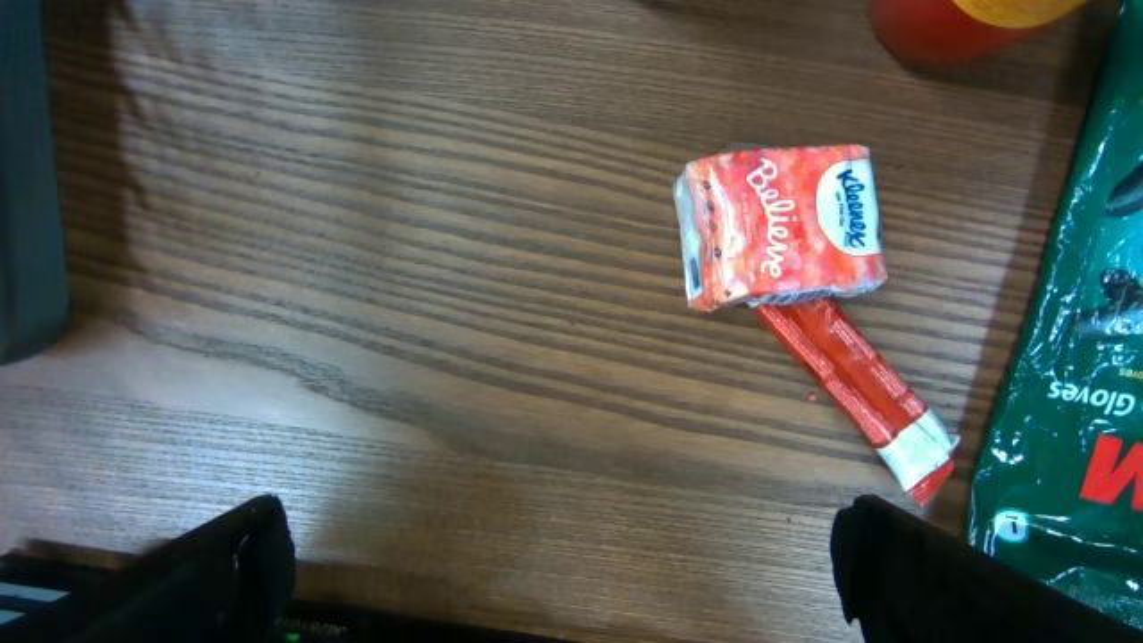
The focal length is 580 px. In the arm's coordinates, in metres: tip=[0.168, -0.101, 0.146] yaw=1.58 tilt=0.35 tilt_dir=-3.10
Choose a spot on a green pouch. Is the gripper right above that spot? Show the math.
Green pouch: pixel (1058, 483)
Where the gripper would land: (574, 363)
Error right in the image ≈ 0.208 m
Error up in the image ≈ -0.047 m
Image right, in the arm's axes = (cos(yaw), sin(yaw)) = (cos(1.58), sin(1.58)) = (-0.009, 1.000)
Image up, in the arm's axes = (-sin(yaw), cos(yaw)) = (-1.000, -0.009)
Move = error right · image right + error up · image up = 0.208 · (-0.009, 1.000) + (-0.047) · (-1.000, -0.009) = (0.045, 0.208) m
Goal = tip + move = (0.168, -0.101) + (0.045, 0.208) = (0.213, 0.107) m
Distance to move = √(0.045² + 0.208²) = 0.213 m
Lined up (within 0.02 m)? 0.213 ≥ 0.02, so no
